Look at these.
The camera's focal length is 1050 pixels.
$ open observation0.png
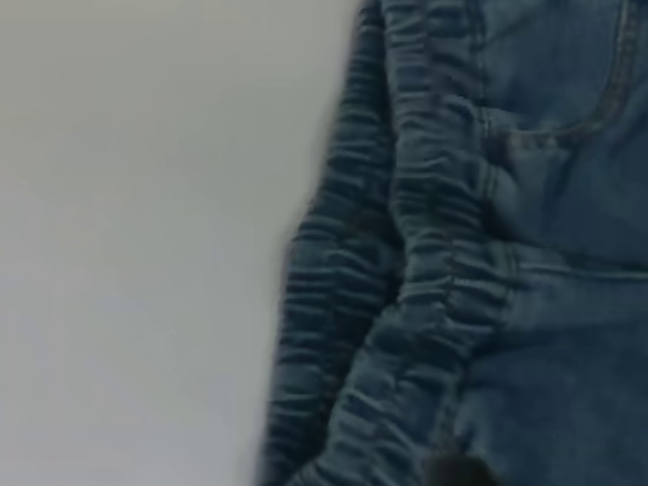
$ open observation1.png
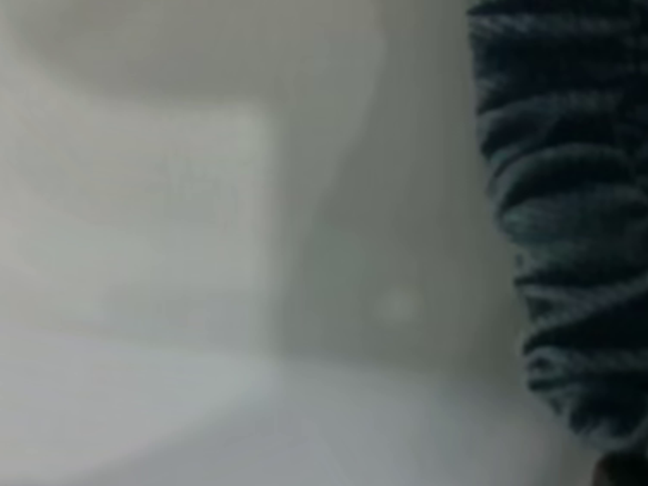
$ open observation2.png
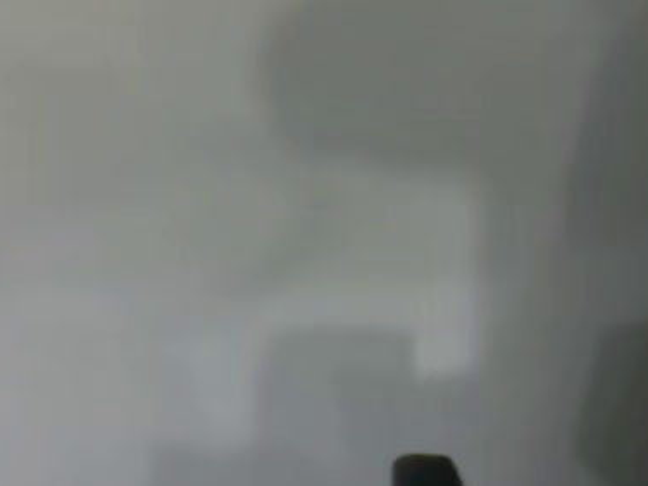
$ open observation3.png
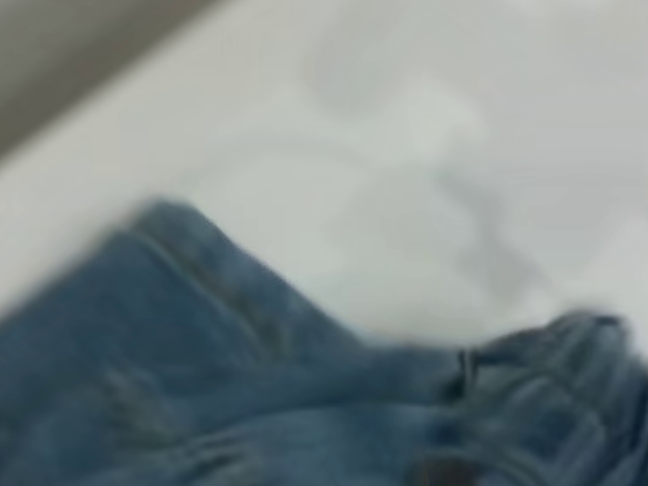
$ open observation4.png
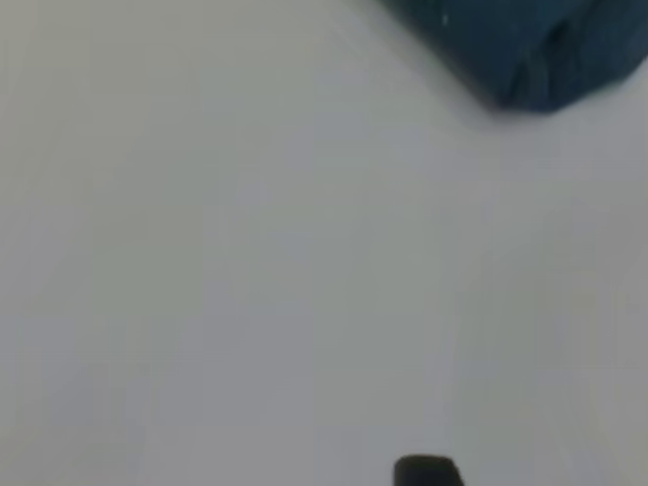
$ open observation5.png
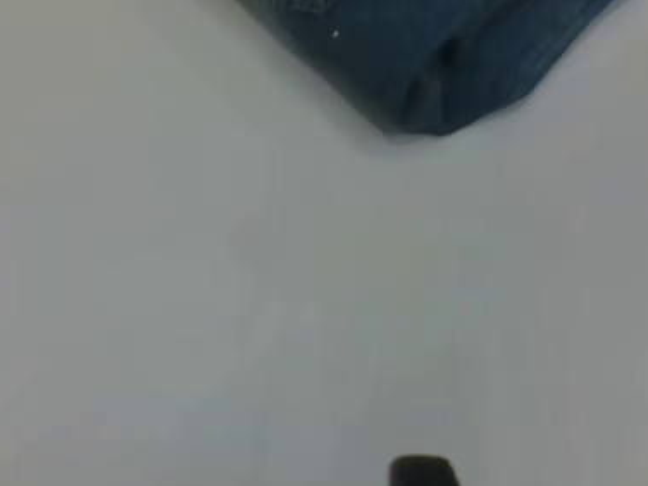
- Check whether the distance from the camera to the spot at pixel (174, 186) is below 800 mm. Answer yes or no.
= Yes
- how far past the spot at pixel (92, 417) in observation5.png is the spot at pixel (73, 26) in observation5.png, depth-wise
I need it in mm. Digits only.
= 144
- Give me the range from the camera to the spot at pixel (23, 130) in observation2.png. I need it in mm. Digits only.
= 175
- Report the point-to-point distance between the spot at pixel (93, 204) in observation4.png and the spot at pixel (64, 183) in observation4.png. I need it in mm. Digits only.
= 22
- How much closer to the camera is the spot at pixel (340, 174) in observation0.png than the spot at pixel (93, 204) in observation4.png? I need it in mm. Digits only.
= 155
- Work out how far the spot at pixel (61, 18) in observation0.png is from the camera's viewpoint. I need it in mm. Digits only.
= 432
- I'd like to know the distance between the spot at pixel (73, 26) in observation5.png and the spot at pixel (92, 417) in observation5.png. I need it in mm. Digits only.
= 251
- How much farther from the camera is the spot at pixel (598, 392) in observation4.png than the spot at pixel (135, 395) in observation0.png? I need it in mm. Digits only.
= 138
